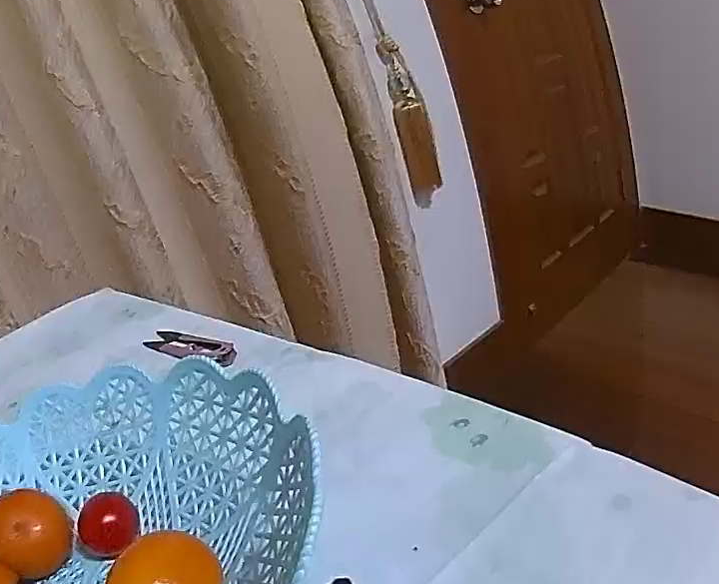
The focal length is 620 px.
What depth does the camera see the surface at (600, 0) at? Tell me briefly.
2.01 m, roughly.
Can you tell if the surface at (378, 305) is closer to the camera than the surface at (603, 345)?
Yep
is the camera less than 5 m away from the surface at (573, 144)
Yep
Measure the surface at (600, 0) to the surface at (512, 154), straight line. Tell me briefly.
Somewhere around 1.01 m.
